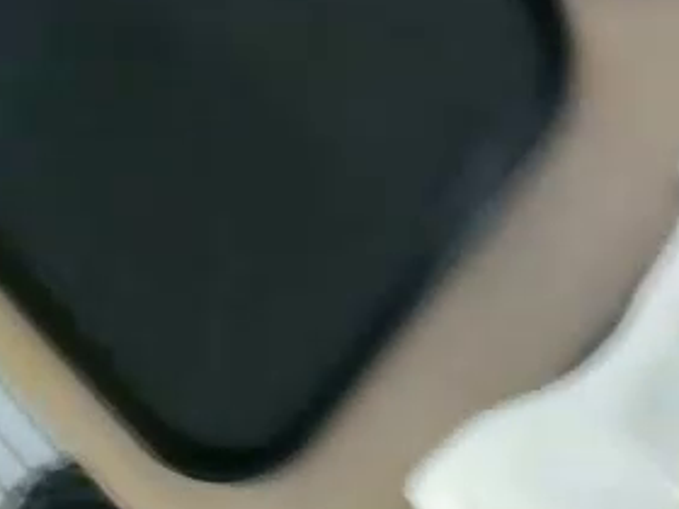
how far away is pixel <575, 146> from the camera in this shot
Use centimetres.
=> The camera is 33 cm from pixel <575, 146>.
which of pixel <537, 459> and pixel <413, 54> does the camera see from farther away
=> It's pixel <413, 54>.
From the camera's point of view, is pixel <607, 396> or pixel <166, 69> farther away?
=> I'd go with pixel <166, 69>.
